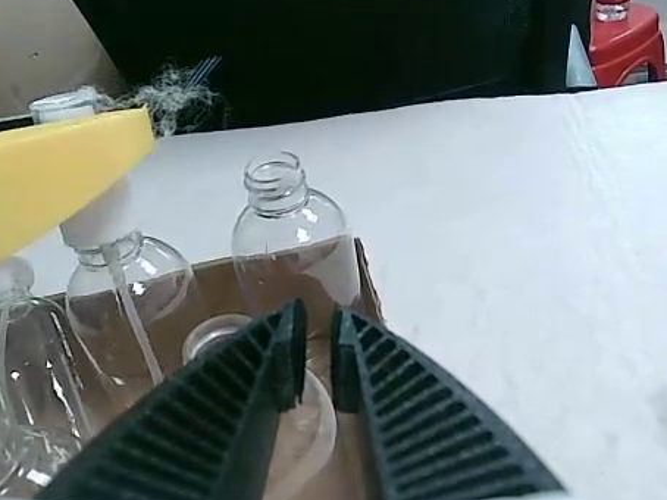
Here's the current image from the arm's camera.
1. What's the distance from my viewpoint to the uncapped bottle at 281,233? Report lengths in inches. Roughly is fine.
9 inches
2. Give the 3D distance separating pixel 535,219 and the uncapped bottle at 281,233. Report lengths in inches. Roughly is fine.
8 inches
3. Which is nearer in depth, pixel 403,137 or pixel 41,18?
Pixel 403,137
4. Is pixel 428,321 or pixel 633,12 the nearer one?
Pixel 428,321
5. i need the depth for pixel 438,163
Report lengths in inches. Roughly is fine.
17 inches
6. Is pixel 291,218 farther from the camera than pixel 535,219, or is it the other way around?
Pixel 535,219
7. how far pixel 41,18 from pixel 291,218
Report lengths in inches. Roughly is fine.
63 inches
